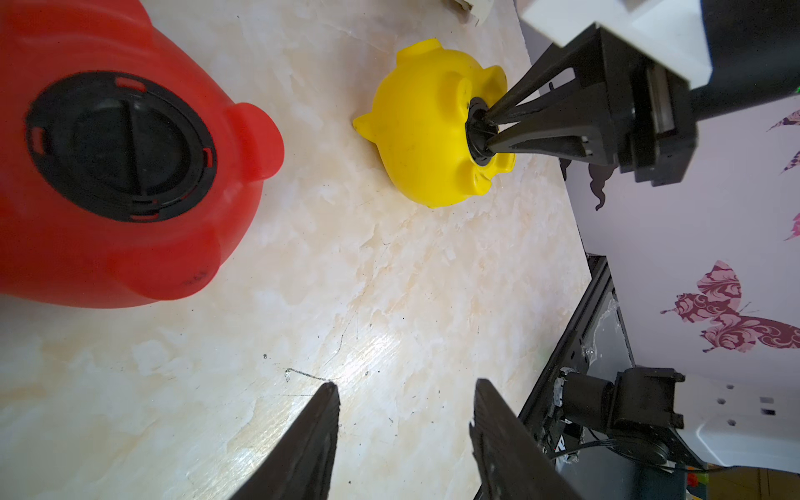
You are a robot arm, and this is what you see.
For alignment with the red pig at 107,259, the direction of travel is left.
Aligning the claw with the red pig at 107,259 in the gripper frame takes 0.090 metres left and 0.045 metres up.
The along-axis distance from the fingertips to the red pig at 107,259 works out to 0.011 metres.
